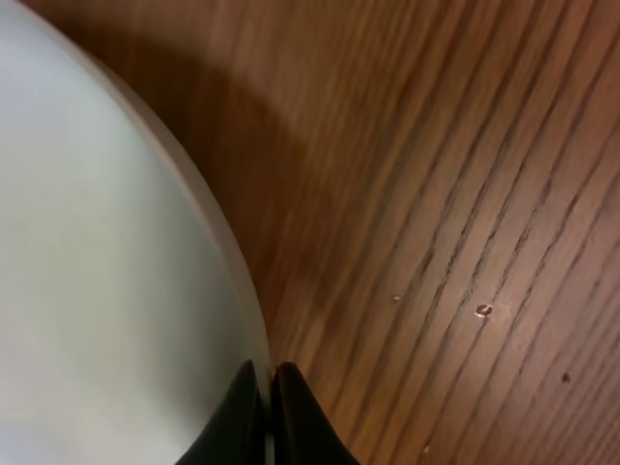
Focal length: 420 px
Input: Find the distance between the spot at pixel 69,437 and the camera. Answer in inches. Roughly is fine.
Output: roughly 5 in
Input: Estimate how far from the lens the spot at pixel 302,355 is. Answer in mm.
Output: roughly 164 mm
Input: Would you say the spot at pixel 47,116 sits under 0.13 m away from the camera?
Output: yes
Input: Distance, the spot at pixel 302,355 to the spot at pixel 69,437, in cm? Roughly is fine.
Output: roughly 8 cm
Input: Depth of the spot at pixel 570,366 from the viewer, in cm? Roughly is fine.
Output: roughly 17 cm
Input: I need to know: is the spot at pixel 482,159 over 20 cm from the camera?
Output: no
